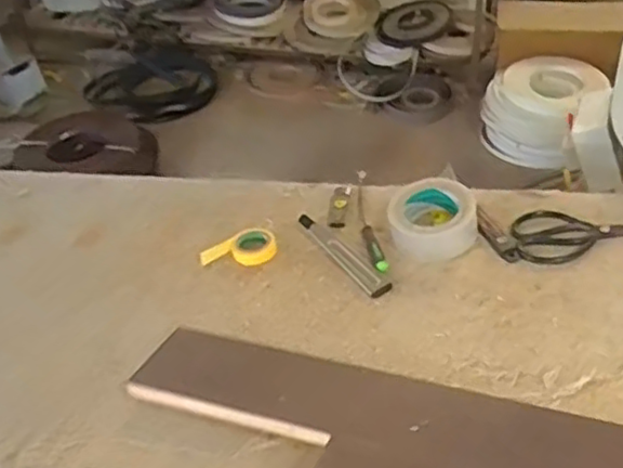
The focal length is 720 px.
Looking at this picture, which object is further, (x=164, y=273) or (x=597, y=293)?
(x=164, y=273)

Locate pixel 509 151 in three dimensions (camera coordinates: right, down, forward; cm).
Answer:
(73.9, -30.7, 261.9)

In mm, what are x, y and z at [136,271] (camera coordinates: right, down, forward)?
(-220, 51, 963)

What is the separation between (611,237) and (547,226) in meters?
0.085

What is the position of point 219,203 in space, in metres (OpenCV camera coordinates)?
(-0.124, -0.040, 1.034)

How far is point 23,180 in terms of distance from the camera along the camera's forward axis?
3.740ft

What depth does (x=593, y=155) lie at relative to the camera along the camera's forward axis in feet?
3.922

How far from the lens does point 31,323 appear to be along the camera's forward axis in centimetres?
88.3

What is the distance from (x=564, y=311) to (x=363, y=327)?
0.240m

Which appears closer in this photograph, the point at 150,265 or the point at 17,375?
the point at 17,375

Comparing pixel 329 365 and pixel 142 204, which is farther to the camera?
pixel 142 204

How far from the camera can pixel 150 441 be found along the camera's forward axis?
76.3 cm

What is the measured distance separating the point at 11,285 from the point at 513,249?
0.631m

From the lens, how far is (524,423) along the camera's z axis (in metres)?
0.622

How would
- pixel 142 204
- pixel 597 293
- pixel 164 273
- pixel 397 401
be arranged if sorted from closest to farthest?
pixel 397 401 → pixel 597 293 → pixel 164 273 → pixel 142 204

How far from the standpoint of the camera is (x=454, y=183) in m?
0.960

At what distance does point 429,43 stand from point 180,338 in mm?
2273

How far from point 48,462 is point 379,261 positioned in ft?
1.417

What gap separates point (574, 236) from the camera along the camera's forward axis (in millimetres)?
907

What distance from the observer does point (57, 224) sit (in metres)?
1.105

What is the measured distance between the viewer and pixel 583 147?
119.4 cm

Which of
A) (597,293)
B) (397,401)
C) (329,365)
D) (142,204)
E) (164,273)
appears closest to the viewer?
(397,401)

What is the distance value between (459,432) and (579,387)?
0.623 feet
